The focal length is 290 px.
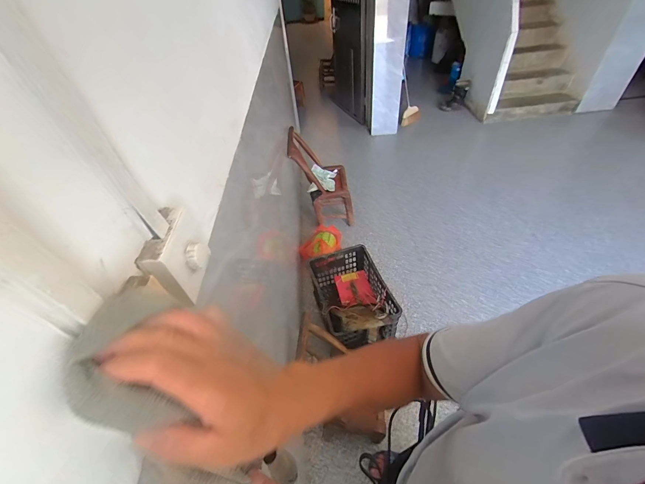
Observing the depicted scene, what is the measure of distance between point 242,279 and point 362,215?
1.057 meters

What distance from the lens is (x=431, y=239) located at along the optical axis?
209.8 centimetres

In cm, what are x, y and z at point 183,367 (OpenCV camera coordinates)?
(-9.7, 8.8, 20.5)

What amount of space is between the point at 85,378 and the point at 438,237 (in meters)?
2.167

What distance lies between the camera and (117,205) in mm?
272

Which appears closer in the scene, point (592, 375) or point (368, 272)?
point (592, 375)

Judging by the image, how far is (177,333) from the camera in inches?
8.69

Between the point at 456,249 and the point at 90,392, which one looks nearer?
the point at 90,392

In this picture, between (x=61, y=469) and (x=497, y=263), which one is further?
(x=497, y=263)

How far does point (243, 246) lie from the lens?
1726mm

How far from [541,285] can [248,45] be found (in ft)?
6.343

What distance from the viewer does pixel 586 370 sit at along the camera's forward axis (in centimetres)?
20.7

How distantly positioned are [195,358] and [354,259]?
1560mm

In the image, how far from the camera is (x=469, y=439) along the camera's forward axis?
289 millimetres

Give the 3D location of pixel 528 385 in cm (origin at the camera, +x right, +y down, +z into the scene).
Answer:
(16.8, 11.7, 24.0)

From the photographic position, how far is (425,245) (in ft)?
6.745

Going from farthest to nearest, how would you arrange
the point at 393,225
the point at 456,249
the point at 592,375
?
the point at 393,225 → the point at 456,249 → the point at 592,375

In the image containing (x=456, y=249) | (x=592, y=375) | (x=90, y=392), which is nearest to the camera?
(x=90, y=392)

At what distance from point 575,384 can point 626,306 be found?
66 mm

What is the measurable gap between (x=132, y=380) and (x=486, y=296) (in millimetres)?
1875

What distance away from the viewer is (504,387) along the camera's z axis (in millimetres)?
263

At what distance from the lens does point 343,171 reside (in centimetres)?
226.8

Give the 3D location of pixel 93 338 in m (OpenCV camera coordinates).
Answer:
(-0.148, 0.062, 0.190)
